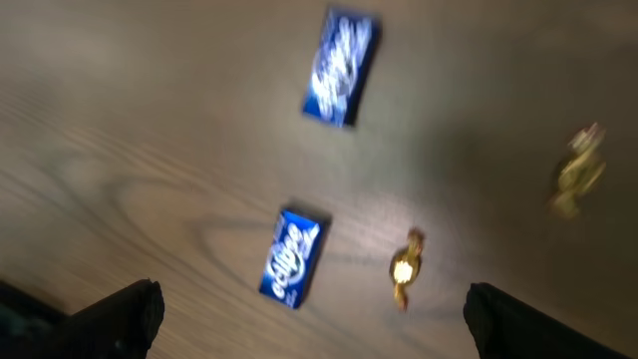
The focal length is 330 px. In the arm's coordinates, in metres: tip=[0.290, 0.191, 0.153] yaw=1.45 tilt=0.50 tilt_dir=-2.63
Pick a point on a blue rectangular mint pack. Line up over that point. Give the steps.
Blue rectangular mint pack: at (351, 35)
Where the gripper would land: (385, 203)
Error right in the image ≈ -0.026 m
Error up in the image ≈ 0.122 m
Image right, in the arm's axes = (cos(yaw), sin(yaw)) = (cos(1.45), sin(1.45)) = (0.121, 0.993)
Image up, in the arm's axes = (-sin(yaw), cos(yaw)) = (-0.993, 0.121)
Move = error right · image right + error up · image up = -0.026 · (0.121, 0.993) + 0.122 · (-0.993, 0.121) = (-0.124, -0.011) m
Target = tip + move = (0.290, 0.191) + (-0.124, -0.011) = (0.166, 0.180) m
Length of the move = √((-0.124)² + (-0.011)²) = 0.124 m
Lined up already (within 0.02 m)? 0.124 ≥ 0.02, so no
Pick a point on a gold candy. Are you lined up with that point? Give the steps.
Gold candy: at (406, 259)
Where the gripper would land: (385, 203)
Error right in the image ≈ 0.019 m
Error up in the image ≈ -0.040 m
Image right, in the arm's axes = (cos(yaw), sin(yaw)) = (cos(1.45), sin(1.45)) = (0.121, 0.993)
Image up, in the arm's axes = (-sin(yaw), cos(yaw)) = (-0.993, 0.121)
Move = error right · image right + error up · image up = 0.019 · (0.121, 0.993) + (-0.040) · (-0.993, 0.121) = (0.042, 0.014) m
Target = tip + move = (0.290, 0.191) + (0.042, 0.014) = (0.332, 0.205) m
Length of the move = √(0.042² + 0.014²) = 0.044 m
Lined up (within 0.02 m)? 0.044 ≥ 0.02, so no
